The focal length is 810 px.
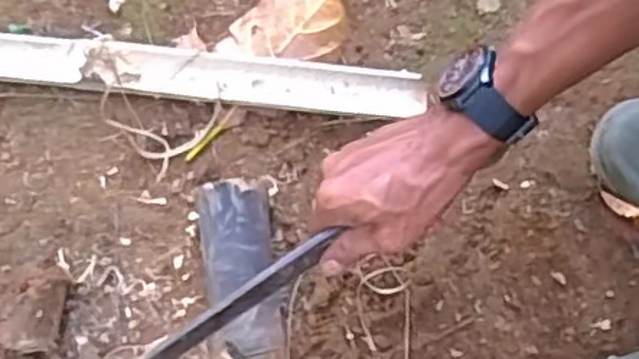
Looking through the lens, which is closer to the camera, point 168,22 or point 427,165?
point 427,165

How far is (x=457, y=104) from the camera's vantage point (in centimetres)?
44.9

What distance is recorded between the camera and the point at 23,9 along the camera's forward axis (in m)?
0.666

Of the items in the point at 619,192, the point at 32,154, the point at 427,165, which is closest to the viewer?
the point at 427,165

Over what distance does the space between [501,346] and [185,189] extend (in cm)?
26.2

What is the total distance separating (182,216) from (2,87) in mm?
182

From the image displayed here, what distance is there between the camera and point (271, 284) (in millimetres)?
515

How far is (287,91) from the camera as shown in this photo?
624 millimetres

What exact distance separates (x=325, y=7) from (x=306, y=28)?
22 mm

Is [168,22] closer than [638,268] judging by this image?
No

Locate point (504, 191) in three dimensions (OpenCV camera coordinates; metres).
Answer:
(0.140, 0.009, 0.611)

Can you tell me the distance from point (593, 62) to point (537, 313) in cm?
22.8

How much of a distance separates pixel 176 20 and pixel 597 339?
1.343ft

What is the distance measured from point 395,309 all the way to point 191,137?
0.670 ft

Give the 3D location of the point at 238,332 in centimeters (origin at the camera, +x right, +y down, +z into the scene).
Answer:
(-5.4, 10.3, 54.5)

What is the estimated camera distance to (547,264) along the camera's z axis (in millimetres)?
594

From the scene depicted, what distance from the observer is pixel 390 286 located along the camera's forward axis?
59.9 cm

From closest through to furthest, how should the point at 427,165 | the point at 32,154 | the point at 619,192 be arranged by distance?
the point at 427,165, the point at 619,192, the point at 32,154

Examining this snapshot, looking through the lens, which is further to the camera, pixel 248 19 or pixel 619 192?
pixel 248 19

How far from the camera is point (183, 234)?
0.611 meters

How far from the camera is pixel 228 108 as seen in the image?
631mm

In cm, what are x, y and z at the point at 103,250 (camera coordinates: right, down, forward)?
(-16.2, 5.3, 61.4)

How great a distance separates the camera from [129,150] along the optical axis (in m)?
0.629
